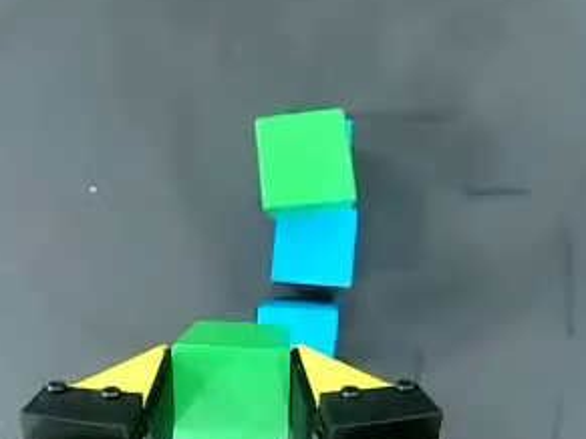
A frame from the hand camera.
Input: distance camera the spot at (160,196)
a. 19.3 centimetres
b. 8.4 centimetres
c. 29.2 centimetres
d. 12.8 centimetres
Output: a
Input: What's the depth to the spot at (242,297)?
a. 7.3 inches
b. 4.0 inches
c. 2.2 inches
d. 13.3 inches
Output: a
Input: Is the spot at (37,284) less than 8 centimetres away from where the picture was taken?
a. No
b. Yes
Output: a
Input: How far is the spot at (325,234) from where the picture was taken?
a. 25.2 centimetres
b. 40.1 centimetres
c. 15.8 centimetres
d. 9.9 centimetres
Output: c
